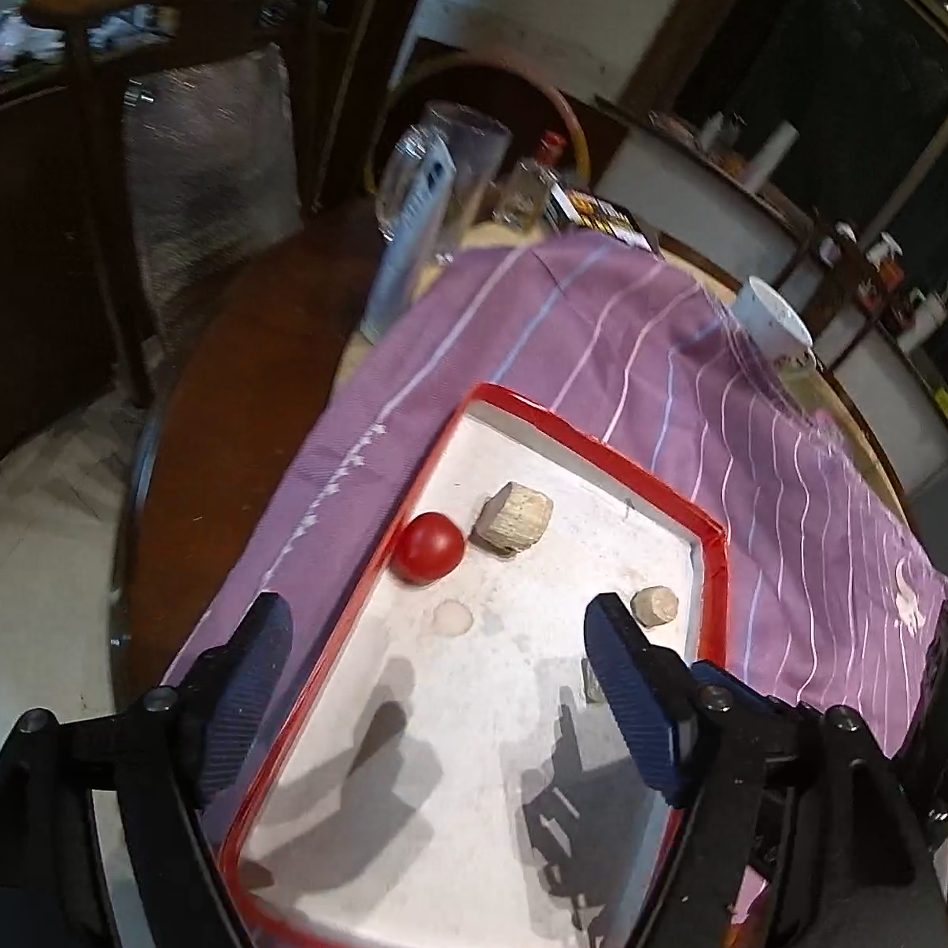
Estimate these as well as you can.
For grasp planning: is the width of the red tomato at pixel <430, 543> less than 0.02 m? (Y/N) N
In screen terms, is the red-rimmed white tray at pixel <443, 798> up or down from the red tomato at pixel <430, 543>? down
